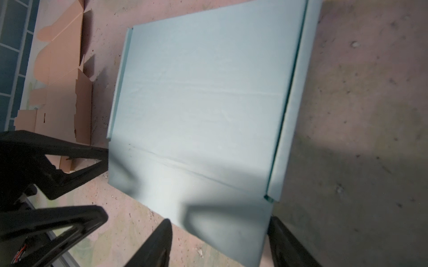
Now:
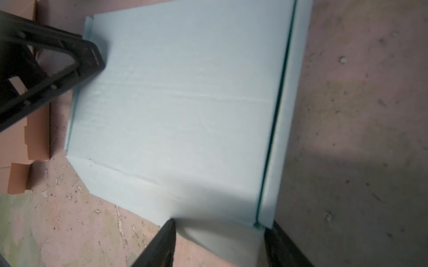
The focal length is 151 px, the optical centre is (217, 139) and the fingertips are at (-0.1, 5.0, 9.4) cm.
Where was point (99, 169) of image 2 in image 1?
[136, 152]
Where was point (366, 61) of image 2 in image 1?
[377, 44]
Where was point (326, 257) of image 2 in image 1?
[336, 227]
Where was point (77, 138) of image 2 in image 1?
[118, 127]
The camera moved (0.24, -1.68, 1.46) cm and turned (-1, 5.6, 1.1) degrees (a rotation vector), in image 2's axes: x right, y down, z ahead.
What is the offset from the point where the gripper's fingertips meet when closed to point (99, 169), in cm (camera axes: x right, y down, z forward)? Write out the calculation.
Same point in image 1: (136, 152)
Lens distortion: small, but non-square pixels can throw off triangulation
Estimated depth ≈ 10.6 cm
Right of the camera ≈ -8.3 cm
Down from the camera ≈ 1.9 cm
Offset = (right, down, depth) - fingertips = (-8.3, 1.9, 10.6) - (-0.1, 5.0, 9.4) = (-8.2, -3.1, 1.2) cm
Between the fingers? no
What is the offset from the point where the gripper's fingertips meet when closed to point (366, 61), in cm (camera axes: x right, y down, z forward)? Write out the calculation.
Same point in image 1: (377, 44)
Lens distortion: small
Corrected for the turn = (377, 44) rotated by (1, -5.6, -1.1) degrees = (348, 46)
Disparity in x = 348 - 366 = -18 px
Pixels from centre = 348 - 217 = 131 px
Depth = (focal length × move right - pixels from centre × move ahead) / disparity = (151 × 0.24 - 131 × 1.46) / (-18) = (36.24 - 191.26) / (-18) = -155.02 / (-18) = 8.6 cm
Right of the camera ≈ 8.4 cm
Down from the camera ≈ -4.2 cm
Offset = (right, down, depth) - fingertips = (8.4, -4.2, 8.6) - (-0.1, 5.0, 9.4) = (8.5, -9.2, -0.8) cm
Between the fingers? no
